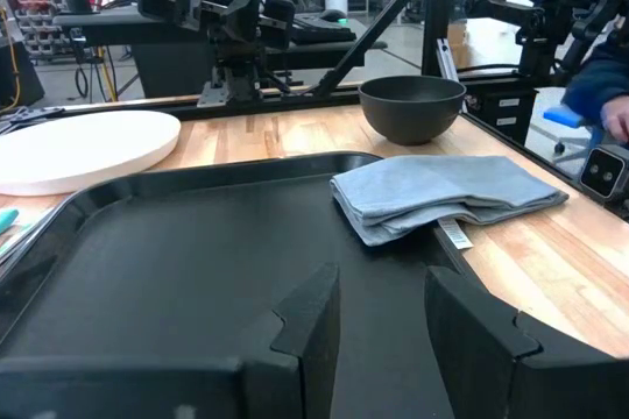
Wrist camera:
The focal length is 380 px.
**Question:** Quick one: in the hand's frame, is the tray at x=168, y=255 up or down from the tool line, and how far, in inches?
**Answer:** 3.7 in down

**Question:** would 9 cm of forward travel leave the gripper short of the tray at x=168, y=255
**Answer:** Yes

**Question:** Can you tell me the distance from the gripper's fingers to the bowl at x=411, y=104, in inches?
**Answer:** About 15.8 in

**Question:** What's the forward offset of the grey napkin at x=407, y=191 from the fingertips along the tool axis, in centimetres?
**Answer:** About 24.9 cm

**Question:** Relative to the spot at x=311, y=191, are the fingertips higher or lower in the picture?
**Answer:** Lower

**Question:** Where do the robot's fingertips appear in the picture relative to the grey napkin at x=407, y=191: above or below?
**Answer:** Below

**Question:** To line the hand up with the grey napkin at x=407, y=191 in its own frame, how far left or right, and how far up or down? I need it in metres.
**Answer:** 0.044 m to the right, then 0.048 m down

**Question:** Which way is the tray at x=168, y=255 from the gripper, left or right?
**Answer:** Left

